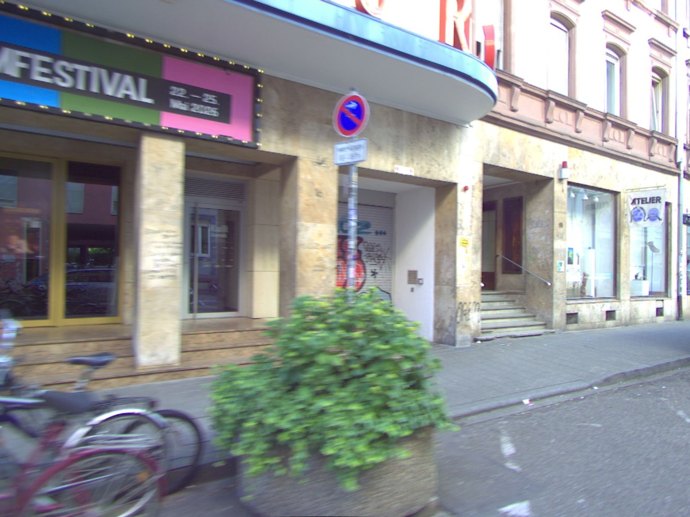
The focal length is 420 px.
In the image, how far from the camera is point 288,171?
6.37 metres

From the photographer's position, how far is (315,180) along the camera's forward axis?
6.37 metres

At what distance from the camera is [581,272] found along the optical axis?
11361mm

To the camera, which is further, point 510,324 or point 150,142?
point 510,324

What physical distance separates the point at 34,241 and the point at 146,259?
2401 millimetres

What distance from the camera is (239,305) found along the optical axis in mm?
7833

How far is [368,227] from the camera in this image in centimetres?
911

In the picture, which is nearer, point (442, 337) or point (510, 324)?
point (442, 337)

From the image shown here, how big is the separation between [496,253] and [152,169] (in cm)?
882

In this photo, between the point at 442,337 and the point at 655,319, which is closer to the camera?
the point at 442,337

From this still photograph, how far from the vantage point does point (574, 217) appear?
11991 mm

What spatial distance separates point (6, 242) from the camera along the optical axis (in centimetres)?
589

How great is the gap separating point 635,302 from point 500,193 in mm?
5043

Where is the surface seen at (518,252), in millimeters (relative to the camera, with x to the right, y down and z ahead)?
(4268, -147, 10732)

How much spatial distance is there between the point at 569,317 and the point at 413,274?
4.53 metres

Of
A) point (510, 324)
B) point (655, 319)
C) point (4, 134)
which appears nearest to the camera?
point (4, 134)

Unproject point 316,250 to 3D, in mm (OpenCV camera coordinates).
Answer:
(-439, -112, 6361)

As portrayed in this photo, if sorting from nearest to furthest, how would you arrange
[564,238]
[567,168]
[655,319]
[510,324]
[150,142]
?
[150,142]
[510,324]
[567,168]
[564,238]
[655,319]

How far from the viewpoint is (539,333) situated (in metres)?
9.32

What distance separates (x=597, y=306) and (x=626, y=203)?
284 cm

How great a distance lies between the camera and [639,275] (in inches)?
548

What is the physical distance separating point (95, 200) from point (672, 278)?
52.3ft

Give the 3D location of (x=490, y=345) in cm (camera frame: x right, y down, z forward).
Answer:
(268, 155, 799)
